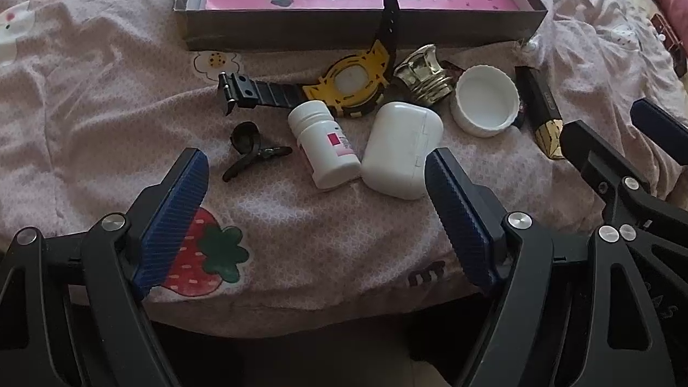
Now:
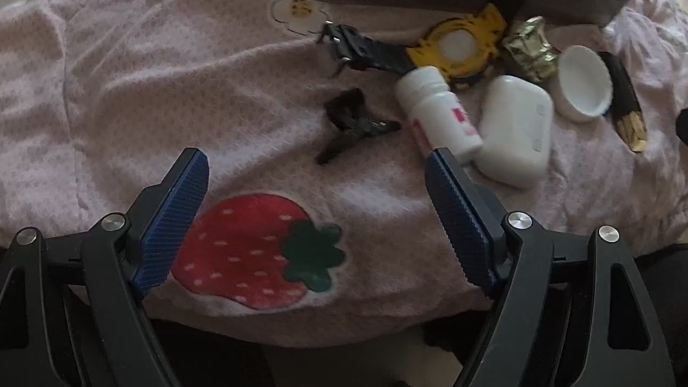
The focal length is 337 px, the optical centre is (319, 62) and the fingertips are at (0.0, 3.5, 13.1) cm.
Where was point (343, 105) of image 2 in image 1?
[239, 135]
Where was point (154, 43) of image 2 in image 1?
[108, 94]
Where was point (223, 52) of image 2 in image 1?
[156, 99]
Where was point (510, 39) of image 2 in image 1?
[399, 69]
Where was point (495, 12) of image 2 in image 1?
[380, 47]
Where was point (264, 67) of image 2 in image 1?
[183, 109]
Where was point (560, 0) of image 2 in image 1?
[466, 24]
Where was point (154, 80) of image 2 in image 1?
[106, 122]
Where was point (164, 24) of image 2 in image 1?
[115, 78]
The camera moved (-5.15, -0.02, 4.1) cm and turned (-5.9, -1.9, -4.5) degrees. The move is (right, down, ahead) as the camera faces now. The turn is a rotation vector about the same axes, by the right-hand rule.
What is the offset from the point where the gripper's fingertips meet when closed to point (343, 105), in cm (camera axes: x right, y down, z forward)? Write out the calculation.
Match in image 1: (239, 135)
Lens distortion: small
Without the rotation = (239, 135) rotated by (5.9, 1.9, 4.5) degrees = (248, 93)
Disparity in x = 248 - 343 = -95 px
Pixels from centre = 248 - 319 = -71 px
Depth = (focal length · move right - pixels from centre · move ahead) / disparity = (337 · (-5.15) - (-71) · 4.1) / (-95) = (-1735.55 - (-291.1)) / (-95) = -1444.45 / (-95) = 15.2 cm
Right of the camera = (x - centre x) · depth / focal length = (343 - 319) · 15.2 / 337 = 1.1 cm
Down from the camera = (y - centre y) · depth / focal length = (105 - 62) · 15.2 / 337 = 1.9 cm
Offset = (right, down, depth) - fingertips = (1.1, 1.9, 15.2) - (0.0, 3.5, 13.1) = (1.1, -1.6, 2.1) cm
If I closed now, would that point be between the fingertips? no
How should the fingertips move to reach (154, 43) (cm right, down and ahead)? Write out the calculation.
Match in image 1: (108, 94)
Lens distortion: too large to triangulate
Estimated depth ≈ 15.8 cm
Right of the camera ≈ -8.5 cm
Down from the camera ≈ -1.0 cm
Offset = (right, down, depth) - fingertips = (-8.5, -1.0, 15.8) - (0.0, 3.5, 13.1) = (-8.5, -4.5, 2.7) cm
If I closed now, would that point be between the fingertips? no
